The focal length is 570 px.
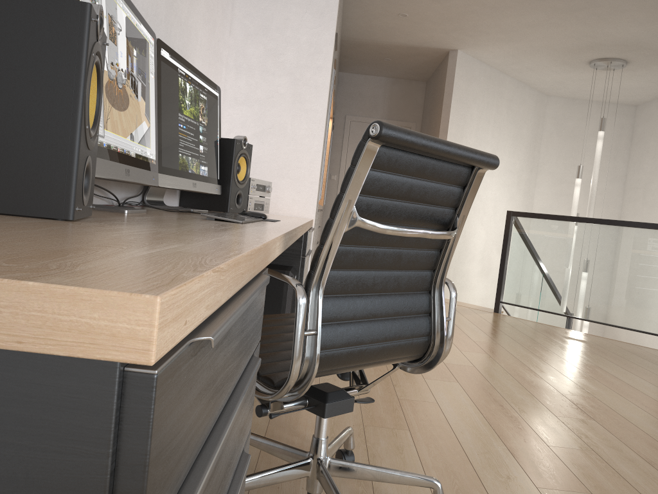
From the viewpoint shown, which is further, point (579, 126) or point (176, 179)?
point (579, 126)

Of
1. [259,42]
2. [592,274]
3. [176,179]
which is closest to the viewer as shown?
[176,179]

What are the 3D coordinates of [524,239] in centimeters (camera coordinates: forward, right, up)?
(541, 185, 7)

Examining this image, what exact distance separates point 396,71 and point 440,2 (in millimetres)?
2493

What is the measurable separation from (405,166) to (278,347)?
1.84ft

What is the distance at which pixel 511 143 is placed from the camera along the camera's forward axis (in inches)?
286

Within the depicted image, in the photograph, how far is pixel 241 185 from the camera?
2614mm

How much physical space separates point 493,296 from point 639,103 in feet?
10.8

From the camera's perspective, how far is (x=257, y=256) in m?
0.79

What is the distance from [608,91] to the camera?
7227mm

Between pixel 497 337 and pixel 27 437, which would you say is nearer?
pixel 27 437

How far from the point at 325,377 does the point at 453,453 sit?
882mm

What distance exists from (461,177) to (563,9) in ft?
13.7

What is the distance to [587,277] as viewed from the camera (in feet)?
16.4

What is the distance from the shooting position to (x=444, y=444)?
6.91 feet

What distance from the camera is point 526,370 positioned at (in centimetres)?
337

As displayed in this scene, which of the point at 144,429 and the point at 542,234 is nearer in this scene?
the point at 144,429

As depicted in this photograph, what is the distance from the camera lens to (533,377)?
10.6 feet

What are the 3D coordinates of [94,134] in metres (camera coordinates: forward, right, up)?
(0.97, -0.40, 0.19)

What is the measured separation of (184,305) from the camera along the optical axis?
393mm

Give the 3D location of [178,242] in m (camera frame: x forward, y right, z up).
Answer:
(0.72, -0.19, 0.01)

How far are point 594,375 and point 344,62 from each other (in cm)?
514

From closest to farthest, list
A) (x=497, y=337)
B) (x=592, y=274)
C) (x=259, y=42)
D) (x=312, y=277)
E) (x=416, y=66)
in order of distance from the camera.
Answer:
(x=312, y=277)
(x=259, y=42)
(x=497, y=337)
(x=592, y=274)
(x=416, y=66)
